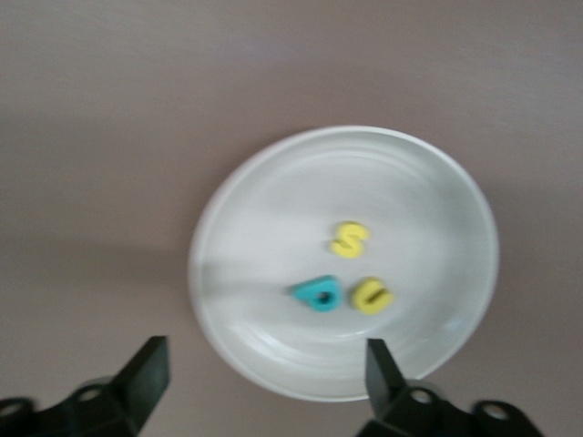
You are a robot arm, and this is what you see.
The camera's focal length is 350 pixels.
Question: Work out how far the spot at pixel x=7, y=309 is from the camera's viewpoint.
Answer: 25.9 cm.

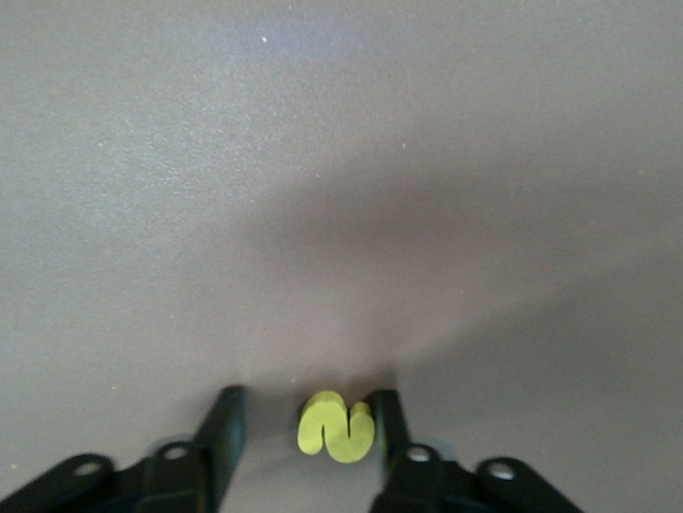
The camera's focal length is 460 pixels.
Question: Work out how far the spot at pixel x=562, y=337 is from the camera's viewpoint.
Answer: 15.1 cm.

